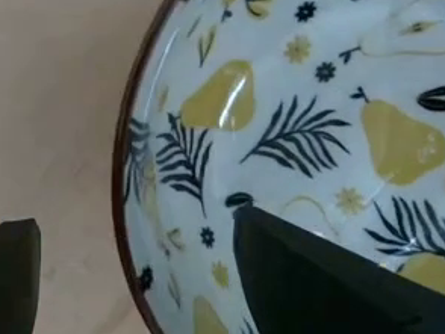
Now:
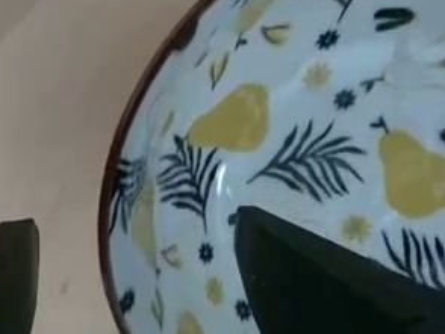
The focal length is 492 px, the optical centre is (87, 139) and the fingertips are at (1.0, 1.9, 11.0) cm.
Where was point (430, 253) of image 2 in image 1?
[422, 216]
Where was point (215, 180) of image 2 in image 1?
[209, 161]
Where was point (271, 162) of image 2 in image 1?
[261, 140]
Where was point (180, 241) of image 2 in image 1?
[182, 224]
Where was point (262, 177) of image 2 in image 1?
[254, 156]
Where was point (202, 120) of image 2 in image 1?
[192, 99]
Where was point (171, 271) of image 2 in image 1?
[178, 254]
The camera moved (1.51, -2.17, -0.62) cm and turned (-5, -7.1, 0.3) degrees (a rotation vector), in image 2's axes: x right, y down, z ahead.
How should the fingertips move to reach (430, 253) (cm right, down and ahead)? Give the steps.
Same point in image 1: (422, 216)
Lens distortion: small
With the camera's turn undone = (422, 216) rotated by (5, 7.1, -0.3) degrees = (516, 176)
Parallax in x = 516 - 430 = 86 px
Pixels from centre = 516 - 87 = 429 px
Depth = (focal length * move right - pixels from centre * move ahead) / parallax = (492 * 1.51 - 429 * (-0.62)) / 86 = (742.92 - (-265.98)) / 86 = 1008.9 / 86 = 11.7 cm
Right of the camera = (x - centre x) * depth / focal length = (430 - 87) * 11.7 / 492 = 8.2 cm
Down from the camera = (y - centre y) * depth / focal length = (253 - 139) * 11.7 / 492 = 2.7 cm
Offset = (right, down, depth) - fingertips = (8.2, 2.7, 11.7) - (1.0, 1.9, 11.0) = (7.2, 0.8, 0.7) cm
Would closing now pinch that exact spot? no
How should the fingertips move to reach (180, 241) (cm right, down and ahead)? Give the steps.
Same point in image 1: (182, 224)
Lens distortion: small
With the camera's turn undone = (182, 224) rotated by (5, 7.1, -0.3) degrees = (246, 182)
Parallax in x = 246 - 180 = 66 px
Pixels from centre = 246 - 87 = 159 px
Depth = (focal length * move right - pixels from centre * move ahead) / parallax = (492 * 1.51 - 159 * (-0.62)) / 66 = (742.92 - (-98.58)) / 66 = 841.5 / 66 = 12.8 cm
Right of the camera = (x - centre x) * depth / focal length = (180 - 87) * 12.8 / 492 = 2.4 cm
Down from the camera = (y - centre y) * depth / focal length = (241 - 139) * 12.8 / 492 = 2.7 cm
Offset = (right, down, depth) - fingertips = (2.4, 2.7, 12.8) - (1.0, 1.9, 11.0) = (1.4, 0.8, 1.8) cm
Would closing now pinch that exact spot? maybe
